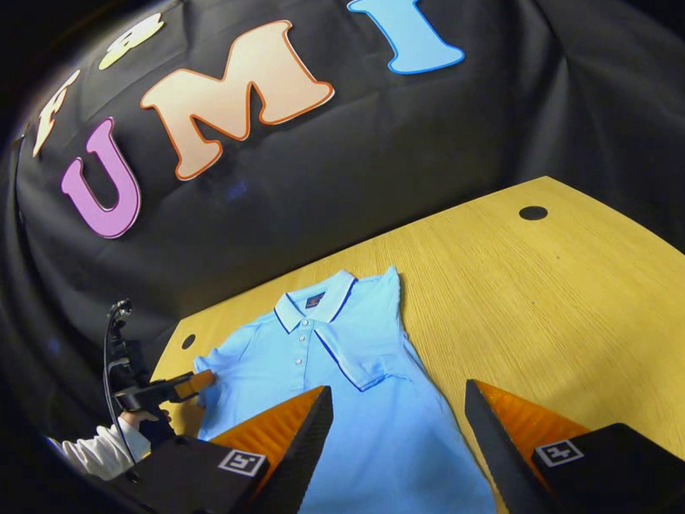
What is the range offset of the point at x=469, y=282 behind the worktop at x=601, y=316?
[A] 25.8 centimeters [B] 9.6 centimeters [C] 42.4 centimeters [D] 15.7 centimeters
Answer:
[D]
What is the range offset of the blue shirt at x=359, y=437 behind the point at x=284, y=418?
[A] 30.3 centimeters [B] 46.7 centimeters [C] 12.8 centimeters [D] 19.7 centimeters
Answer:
[C]
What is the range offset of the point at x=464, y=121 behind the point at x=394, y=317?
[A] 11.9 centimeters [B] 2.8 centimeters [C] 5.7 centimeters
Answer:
[A]
